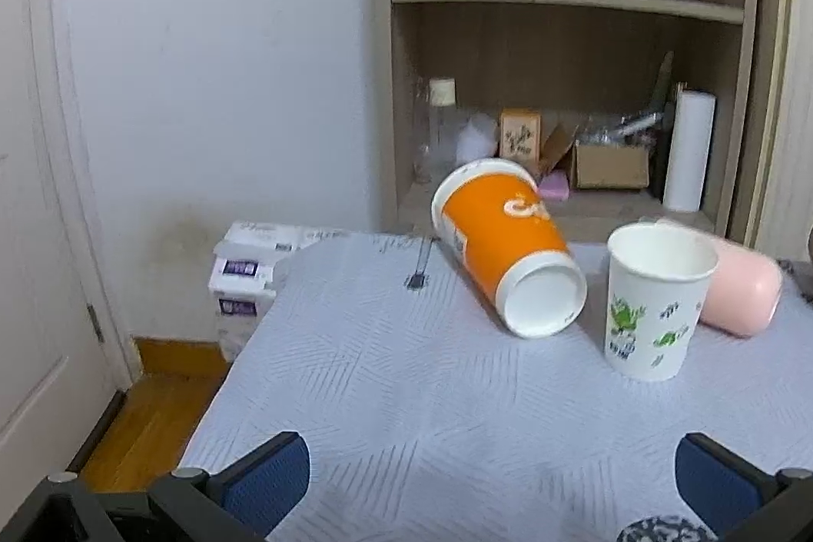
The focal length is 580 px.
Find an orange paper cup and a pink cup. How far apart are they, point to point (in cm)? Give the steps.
Orange paper cup: at (489, 216), depth ≈ 40.3 cm
Pink cup: at (745, 289), depth ≈ 36.9 cm
Difference in the image plane ≈ 18.5 cm
Depth difference = 40.3 - 36.9 = 3.4 cm
Straight-line distance = sqrt(difference in the image plane^2 + depth difference^2) = sqrt(18.5^2 + 3.4^2) = 18.8 cm
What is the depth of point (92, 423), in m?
1.160
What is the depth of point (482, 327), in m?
0.394
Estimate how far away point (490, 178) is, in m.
0.430
